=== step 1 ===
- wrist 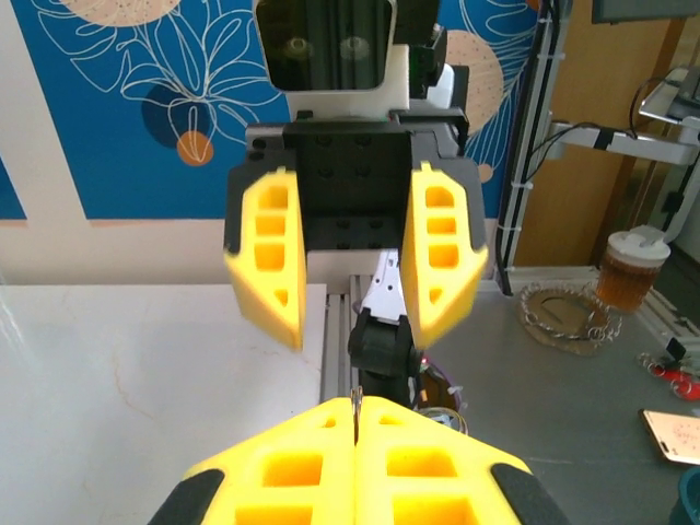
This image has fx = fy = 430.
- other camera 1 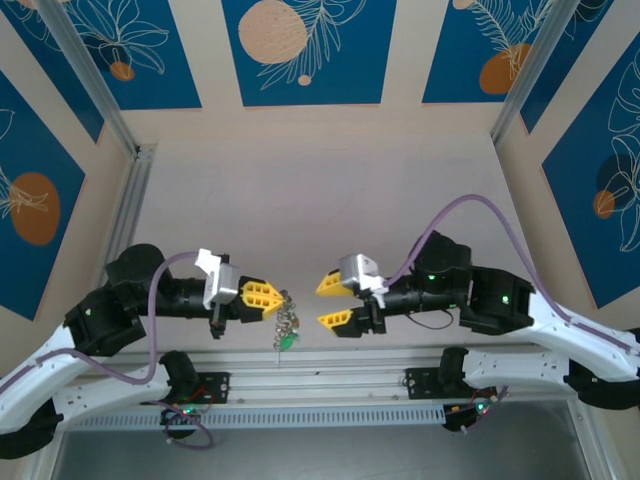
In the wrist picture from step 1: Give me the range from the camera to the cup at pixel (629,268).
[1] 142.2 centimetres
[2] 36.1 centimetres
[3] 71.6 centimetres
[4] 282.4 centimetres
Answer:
3
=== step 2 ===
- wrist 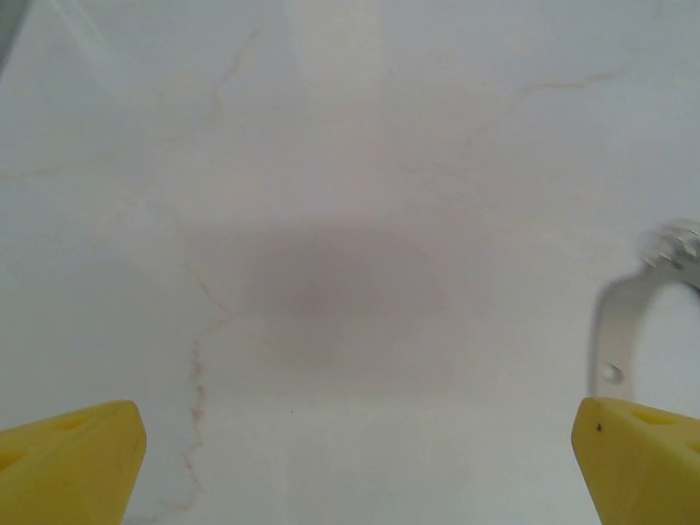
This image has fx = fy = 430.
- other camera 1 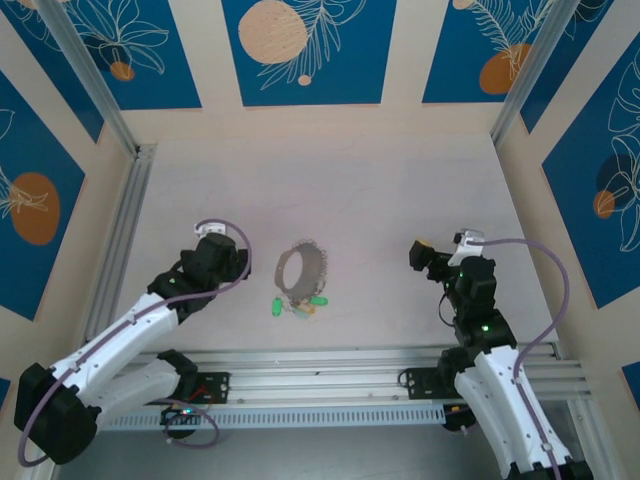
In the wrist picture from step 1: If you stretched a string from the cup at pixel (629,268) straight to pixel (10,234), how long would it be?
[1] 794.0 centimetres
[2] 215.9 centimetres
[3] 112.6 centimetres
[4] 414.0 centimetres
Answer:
3
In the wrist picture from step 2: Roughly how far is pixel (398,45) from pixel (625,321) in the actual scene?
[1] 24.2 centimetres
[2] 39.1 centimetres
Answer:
1
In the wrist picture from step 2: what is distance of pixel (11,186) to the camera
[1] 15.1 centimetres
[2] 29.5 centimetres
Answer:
2
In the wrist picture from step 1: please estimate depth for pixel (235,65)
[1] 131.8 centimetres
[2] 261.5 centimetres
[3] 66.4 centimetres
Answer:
3
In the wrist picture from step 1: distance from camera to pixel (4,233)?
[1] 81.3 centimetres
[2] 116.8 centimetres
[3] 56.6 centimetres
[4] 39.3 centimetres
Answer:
1
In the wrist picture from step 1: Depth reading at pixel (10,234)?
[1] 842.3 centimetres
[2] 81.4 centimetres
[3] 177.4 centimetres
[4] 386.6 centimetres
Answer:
2
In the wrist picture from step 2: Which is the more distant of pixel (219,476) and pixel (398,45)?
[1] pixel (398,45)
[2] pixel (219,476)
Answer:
1
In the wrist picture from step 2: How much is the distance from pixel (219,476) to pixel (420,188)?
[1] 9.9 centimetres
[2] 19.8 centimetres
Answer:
2
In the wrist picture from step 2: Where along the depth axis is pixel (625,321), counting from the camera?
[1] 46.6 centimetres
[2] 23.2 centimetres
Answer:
2
